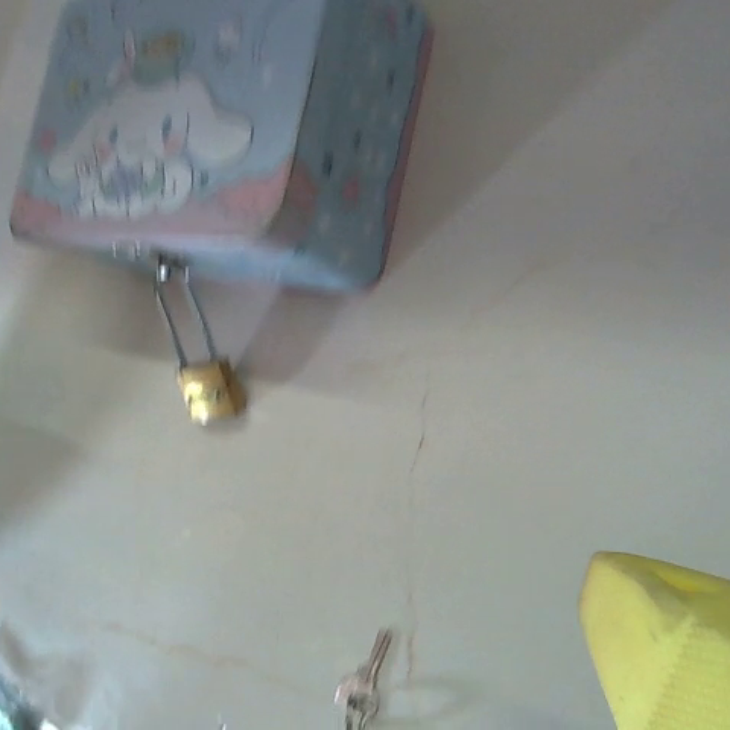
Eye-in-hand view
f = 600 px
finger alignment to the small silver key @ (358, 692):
Right by 3 centimeters and down by 14 centimeters
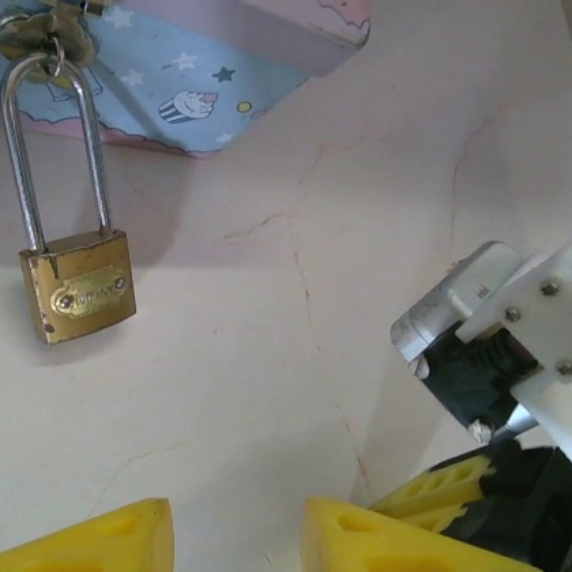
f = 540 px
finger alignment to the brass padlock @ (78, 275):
Left by 4 centimeters and up by 2 centimeters
